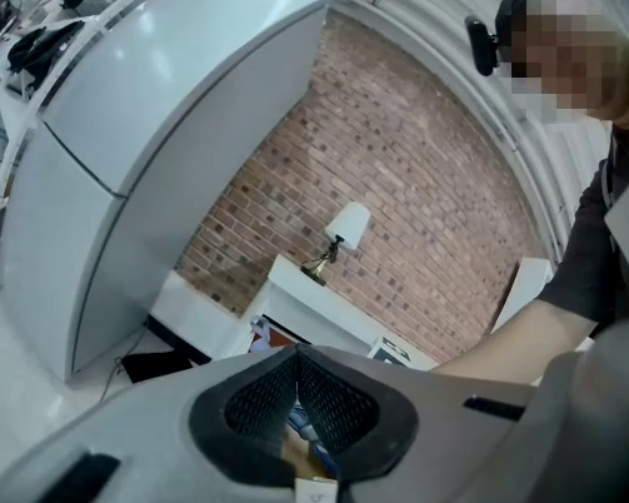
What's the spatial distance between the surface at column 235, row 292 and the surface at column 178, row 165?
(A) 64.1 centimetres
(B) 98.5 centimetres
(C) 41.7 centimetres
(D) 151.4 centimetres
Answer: (A)
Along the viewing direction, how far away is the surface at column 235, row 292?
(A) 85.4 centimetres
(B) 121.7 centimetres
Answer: (A)
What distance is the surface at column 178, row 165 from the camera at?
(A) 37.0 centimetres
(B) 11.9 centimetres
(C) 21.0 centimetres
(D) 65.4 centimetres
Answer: (A)
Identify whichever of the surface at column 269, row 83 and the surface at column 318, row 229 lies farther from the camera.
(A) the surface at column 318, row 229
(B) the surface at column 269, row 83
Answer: (A)
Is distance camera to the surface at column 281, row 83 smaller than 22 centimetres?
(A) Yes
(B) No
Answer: (B)
